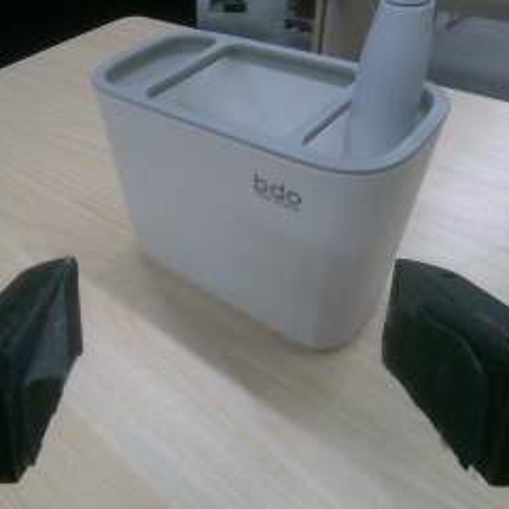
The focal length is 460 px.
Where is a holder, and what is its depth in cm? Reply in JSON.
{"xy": [249, 232], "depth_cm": 19.5}
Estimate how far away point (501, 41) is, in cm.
169.4
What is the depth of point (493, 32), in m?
1.747
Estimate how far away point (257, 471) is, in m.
0.193
